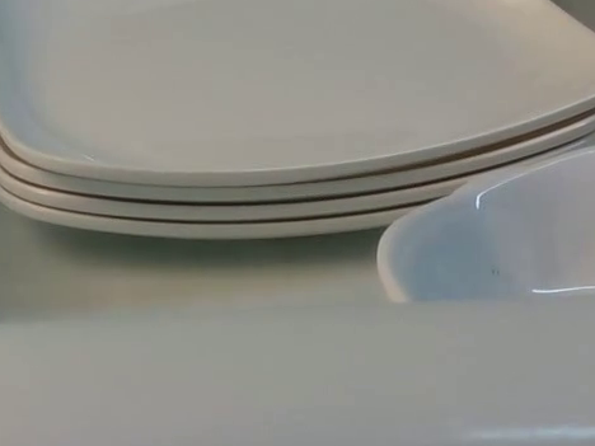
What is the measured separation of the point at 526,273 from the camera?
12.22 inches

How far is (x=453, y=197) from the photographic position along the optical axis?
30.9 cm

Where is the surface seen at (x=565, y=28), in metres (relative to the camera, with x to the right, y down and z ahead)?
(0.107, -0.078, 0.483)

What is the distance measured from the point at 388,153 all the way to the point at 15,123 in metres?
0.139

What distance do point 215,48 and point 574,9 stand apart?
19.2cm

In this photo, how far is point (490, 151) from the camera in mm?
401

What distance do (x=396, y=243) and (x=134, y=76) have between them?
23.0 centimetres

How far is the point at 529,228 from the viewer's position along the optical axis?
0.316 metres

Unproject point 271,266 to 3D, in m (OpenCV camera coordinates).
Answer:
(-0.009, 0.016, 0.412)

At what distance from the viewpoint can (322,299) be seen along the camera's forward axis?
1.298 ft

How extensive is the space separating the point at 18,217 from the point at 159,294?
0.081 m

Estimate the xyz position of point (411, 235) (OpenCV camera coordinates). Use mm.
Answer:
(28, 3, 293)

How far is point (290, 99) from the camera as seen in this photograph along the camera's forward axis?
467 mm

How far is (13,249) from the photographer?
425mm

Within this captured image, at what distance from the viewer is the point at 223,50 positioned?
50.9cm

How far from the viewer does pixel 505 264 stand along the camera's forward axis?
308mm
